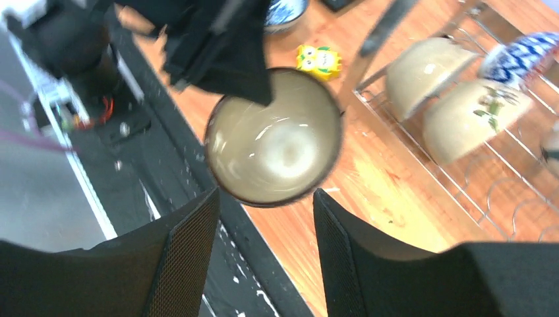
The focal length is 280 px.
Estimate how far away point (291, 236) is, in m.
0.37
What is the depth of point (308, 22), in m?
0.50
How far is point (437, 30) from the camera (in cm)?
51.1
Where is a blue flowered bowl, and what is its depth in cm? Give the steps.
Location: (513, 61)
Endpoints: (508, 44), (535, 72)
Size in pixels = sqrt((535 - 508)^2 + (72 - 44)^2) = 39 px
Physical size ≈ 4.6 cm
Distance from the camera = focal length * physical size / size in pixels = 280 * 4.6 / 39 = 33.0 cm
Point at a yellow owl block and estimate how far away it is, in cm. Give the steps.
Location: (319, 61)
Endpoints: (297, 61), (341, 65)
Size in pixels = sqrt((341 - 297)^2 + (65 - 61)^2) = 44 px
Physical size ≈ 7.0 cm
Distance from the camera = focal length * physical size / size in pixels = 280 * 7.0 / 44 = 44.5 cm
